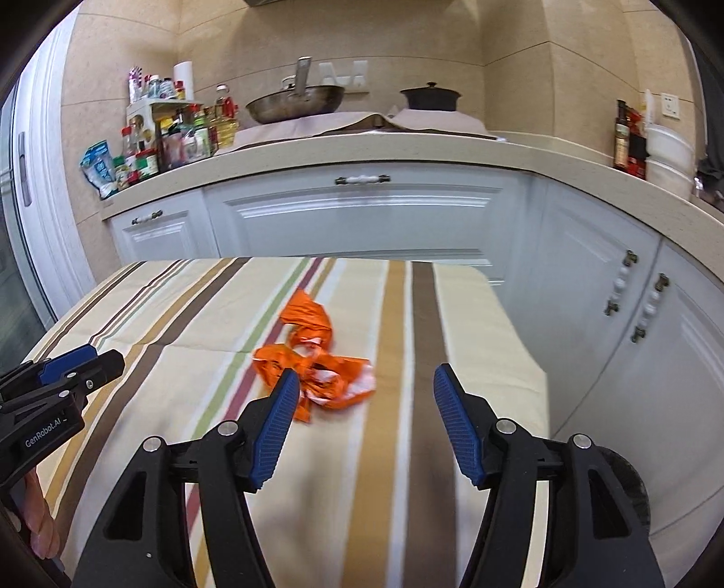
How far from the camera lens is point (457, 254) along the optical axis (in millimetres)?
660

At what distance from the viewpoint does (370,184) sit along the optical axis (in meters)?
0.558

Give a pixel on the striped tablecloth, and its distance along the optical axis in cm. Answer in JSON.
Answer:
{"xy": [181, 317], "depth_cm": 29.0}

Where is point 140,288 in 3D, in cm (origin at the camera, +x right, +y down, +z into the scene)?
(-39.2, -2.7, 36.4)

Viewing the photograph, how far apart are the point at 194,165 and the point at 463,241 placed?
670mm

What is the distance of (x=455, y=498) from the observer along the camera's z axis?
0.126m

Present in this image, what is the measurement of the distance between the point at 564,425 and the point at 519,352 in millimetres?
436

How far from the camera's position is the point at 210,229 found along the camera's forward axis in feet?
1.965

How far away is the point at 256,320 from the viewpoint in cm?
28.1

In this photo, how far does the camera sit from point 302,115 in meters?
0.620

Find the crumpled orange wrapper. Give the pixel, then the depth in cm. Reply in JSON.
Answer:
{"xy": [317, 362], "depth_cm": 16.9}

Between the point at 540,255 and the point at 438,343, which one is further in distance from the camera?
the point at 540,255

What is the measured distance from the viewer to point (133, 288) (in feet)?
1.212

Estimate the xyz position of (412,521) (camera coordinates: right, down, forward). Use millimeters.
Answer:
(26, 120, 117)

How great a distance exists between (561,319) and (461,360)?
43.6 cm

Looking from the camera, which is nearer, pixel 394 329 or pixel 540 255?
pixel 394 329

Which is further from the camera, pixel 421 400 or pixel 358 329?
pixel 358 329

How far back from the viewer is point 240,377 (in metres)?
0.213

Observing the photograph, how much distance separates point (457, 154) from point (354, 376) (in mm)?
523
